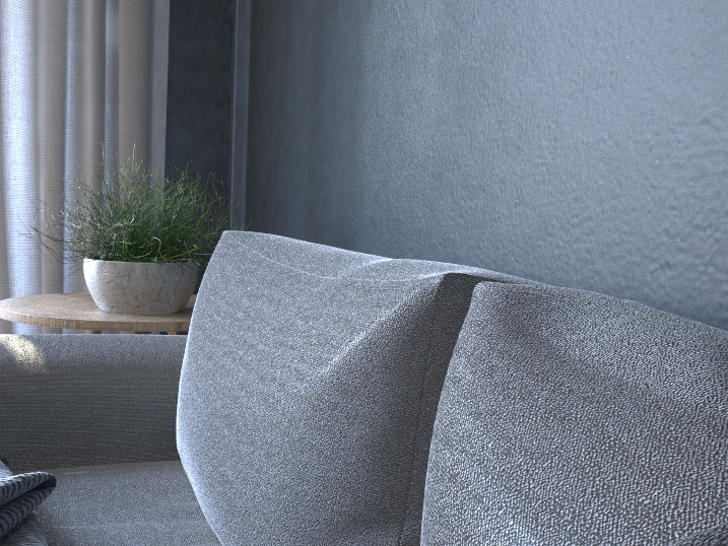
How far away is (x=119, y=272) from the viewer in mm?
1792

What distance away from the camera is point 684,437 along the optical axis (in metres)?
0.41

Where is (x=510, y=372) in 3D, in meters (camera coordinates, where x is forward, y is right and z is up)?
(0.53, 0.09, -0.06)

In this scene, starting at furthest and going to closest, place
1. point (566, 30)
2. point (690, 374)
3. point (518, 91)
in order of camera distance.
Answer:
point (518, 91) > point (566, 30) > point (690, 374)

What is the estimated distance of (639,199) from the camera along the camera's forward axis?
94 centimetres

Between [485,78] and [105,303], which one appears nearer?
[485,78]

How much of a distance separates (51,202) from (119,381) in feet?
3.88

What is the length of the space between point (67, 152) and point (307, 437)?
6.50 ft

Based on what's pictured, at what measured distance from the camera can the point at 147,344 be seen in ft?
5.09

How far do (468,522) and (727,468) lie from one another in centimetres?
13

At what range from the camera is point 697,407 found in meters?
0.44

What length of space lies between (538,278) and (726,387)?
676 mm

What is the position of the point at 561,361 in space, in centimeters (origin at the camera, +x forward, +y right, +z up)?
(53, 12, -5)

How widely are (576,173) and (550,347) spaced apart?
21.3 inches

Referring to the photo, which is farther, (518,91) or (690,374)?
(518,91)

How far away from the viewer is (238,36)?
284 cm

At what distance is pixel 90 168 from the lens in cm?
252

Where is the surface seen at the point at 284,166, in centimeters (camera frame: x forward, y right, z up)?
(229, -20, 27)

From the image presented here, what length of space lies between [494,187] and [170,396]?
0.65 metres

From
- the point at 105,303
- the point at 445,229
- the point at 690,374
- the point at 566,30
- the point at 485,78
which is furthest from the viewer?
the point at 105,303

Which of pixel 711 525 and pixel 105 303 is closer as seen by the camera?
pixel 711 525

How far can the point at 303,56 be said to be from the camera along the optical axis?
215 centimetres

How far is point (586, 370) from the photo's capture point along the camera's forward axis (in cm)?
52
